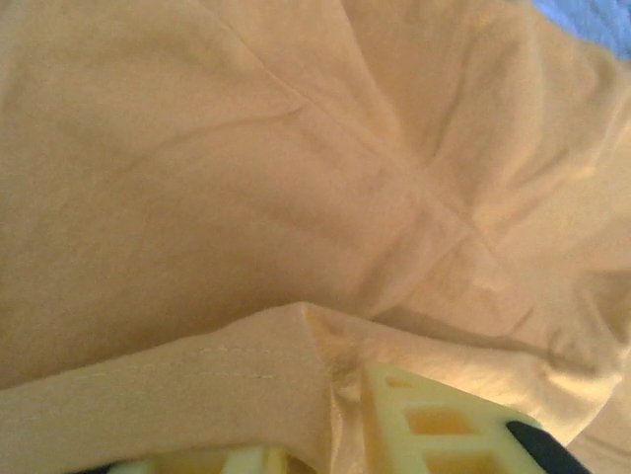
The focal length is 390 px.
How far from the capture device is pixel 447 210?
0.406 ft

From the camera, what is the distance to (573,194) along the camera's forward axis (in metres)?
0.14

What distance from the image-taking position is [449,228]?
4.82 inches

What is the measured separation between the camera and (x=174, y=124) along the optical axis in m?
0.10

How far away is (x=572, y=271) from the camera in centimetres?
14.2

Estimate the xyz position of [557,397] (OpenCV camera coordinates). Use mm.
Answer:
(75, 50, 121)

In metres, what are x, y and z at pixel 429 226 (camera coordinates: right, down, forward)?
(0.034, -0.003, 0.121)

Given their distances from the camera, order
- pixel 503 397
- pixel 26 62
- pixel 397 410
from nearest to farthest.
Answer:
pixel 397 410 → pixel 26 62 → pixel 503 397

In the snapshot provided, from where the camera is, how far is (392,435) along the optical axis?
0.202 ft

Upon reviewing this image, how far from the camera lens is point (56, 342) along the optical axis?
0.305 ft

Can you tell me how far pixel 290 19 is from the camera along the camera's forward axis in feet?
0.38

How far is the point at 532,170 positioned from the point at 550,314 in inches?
2.00

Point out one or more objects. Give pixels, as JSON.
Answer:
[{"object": "orange cloth", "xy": [246, 374]}]

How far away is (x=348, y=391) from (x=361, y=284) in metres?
0.03

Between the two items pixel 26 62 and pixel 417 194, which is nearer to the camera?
pixel 26 62

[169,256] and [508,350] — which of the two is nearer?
[169,256]

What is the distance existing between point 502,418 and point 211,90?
4.03 inches

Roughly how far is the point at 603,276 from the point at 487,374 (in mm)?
72
